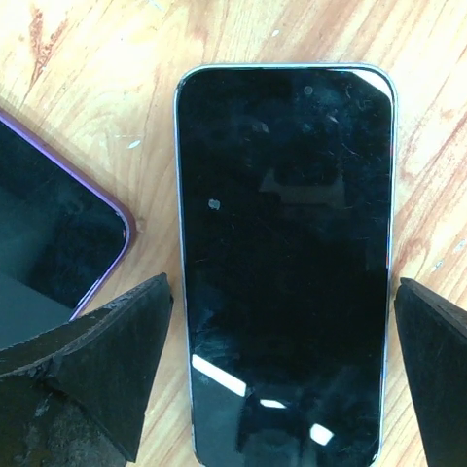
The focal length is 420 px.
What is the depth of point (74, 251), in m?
0.143
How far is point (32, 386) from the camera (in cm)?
6.6
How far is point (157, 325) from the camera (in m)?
0.132
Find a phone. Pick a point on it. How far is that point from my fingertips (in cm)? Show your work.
Where the fingertips would meet: at (282, 287), depth ≈ 14.9 cm
Phone: at (285, 224), depth ≈ 14.1 cm
Forward = object depth - fingertip depth = 14.1 - 14.9 = -0.8 cm
Right of the fingertips ≈ 0.1 cm
Down from the fingertips ≈ -2.2 cm
Distance = √(forward² + right² + down²) = √((-0.8)² + 0.1² + (-2.2)²) = 2.3 cm
